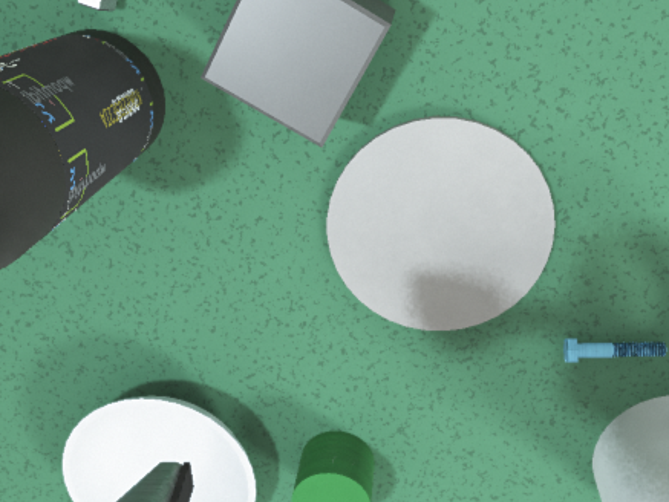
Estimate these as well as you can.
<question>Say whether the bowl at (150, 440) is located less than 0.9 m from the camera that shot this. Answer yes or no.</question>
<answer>yes</answer>
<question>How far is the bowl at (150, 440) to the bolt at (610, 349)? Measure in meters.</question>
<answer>0.204 m or so.</answer>
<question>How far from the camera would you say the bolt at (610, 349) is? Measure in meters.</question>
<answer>Maybe 0.315 m.</answer>
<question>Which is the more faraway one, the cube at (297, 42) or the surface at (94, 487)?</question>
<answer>That's the surface at (94, 487).</answer>
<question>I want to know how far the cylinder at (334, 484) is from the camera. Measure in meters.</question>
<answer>0.326 m.</answer>
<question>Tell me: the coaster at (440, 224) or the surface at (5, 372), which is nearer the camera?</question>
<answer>The coaster at (440, 224) is nearer the lens.</answer>
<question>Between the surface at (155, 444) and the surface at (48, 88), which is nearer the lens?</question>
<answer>The surface at (48, 88) is in front.</answer>
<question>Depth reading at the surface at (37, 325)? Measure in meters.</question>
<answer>Close to 0.346 m.</answer>
